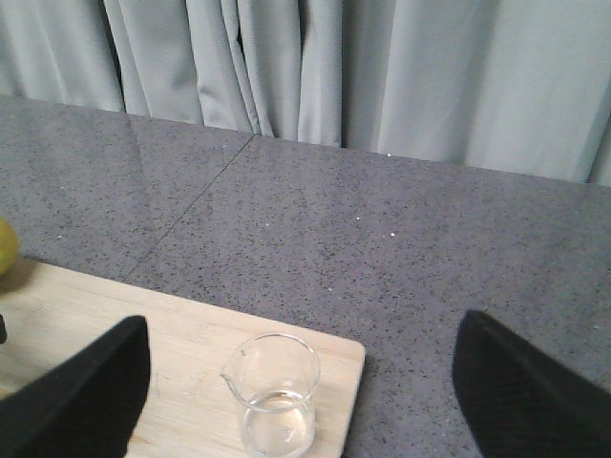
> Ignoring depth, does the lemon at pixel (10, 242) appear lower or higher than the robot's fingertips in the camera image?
higher
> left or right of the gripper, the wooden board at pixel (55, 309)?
left
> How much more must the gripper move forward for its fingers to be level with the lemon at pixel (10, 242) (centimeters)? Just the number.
24.3
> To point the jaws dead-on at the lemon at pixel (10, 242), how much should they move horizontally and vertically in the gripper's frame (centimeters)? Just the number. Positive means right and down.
(-23.0, 7.6)
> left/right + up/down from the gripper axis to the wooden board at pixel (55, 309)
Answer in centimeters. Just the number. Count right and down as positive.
(-19.0, 11.9)
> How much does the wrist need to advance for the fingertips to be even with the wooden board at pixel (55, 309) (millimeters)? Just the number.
215
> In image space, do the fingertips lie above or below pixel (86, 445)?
above
